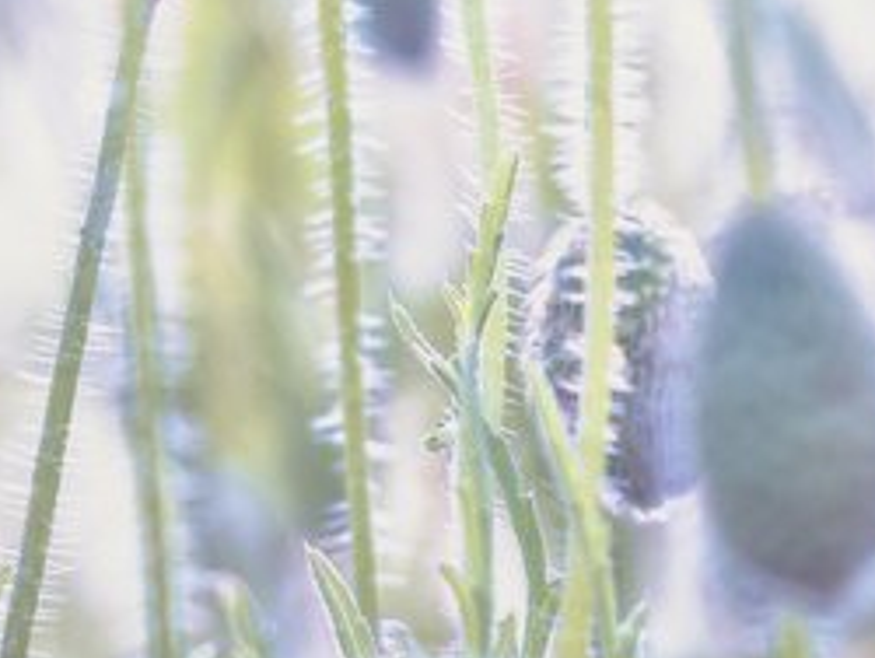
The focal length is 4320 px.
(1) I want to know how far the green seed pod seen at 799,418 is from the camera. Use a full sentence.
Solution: The green seed pod seen at 799,418 is at a depth of 226 mm.
